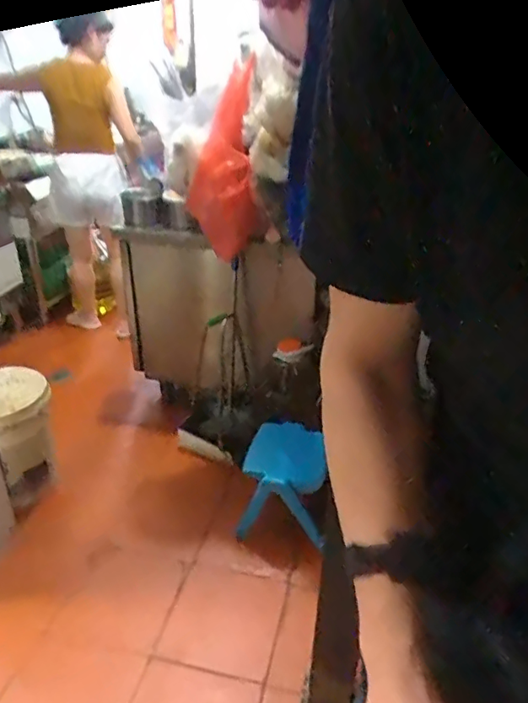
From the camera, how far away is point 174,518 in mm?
1651

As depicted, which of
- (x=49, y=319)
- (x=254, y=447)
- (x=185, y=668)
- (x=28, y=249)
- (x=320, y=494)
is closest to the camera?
(x=185, y=668)

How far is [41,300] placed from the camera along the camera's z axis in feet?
8.41

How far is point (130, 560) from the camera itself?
1531 millimetres

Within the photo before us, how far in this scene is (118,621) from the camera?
1415mm

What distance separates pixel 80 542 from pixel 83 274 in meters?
1.26

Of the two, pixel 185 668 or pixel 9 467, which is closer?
pixel 185 668

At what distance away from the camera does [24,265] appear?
233.2 cm

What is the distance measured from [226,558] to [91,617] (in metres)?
0.38

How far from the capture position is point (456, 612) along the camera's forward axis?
0.43 meters

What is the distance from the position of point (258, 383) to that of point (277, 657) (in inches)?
34.40

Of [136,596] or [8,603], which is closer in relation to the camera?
[8,603]

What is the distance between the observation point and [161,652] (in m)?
1.28

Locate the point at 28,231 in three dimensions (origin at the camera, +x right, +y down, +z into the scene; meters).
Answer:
(-0.976, -0.498, 2.187)

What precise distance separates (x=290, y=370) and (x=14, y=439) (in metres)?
0.84

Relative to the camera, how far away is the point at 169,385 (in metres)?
2.12

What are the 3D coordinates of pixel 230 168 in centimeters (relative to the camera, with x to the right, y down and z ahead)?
(-9.5, -52.4, 150.9)

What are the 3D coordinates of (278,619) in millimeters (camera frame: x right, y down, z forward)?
(37, 675, 1332)

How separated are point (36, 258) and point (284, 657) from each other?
77.01 inches

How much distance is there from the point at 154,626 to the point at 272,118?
1.33 m

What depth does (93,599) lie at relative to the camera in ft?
4.71

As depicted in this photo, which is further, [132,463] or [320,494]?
[132,463]

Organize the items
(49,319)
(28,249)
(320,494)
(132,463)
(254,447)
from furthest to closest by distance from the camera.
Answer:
(49,319) → (28,249) → (132,463) → (254,447) → (320,494)
